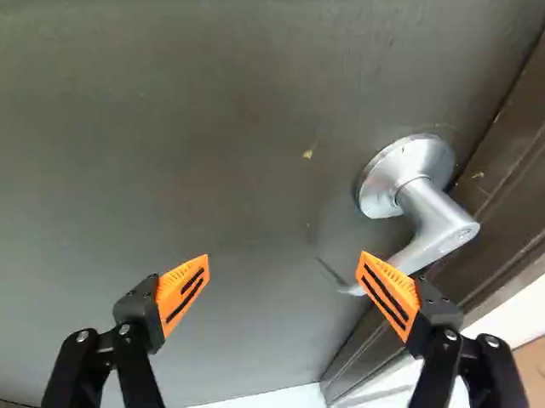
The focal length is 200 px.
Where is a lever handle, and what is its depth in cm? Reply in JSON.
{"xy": [442, 229], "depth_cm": 13.4}
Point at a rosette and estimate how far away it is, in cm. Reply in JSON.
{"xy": [408, 161], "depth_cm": 16.3}
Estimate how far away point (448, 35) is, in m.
0.12
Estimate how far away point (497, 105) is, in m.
0.15
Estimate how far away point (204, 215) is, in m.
0.18
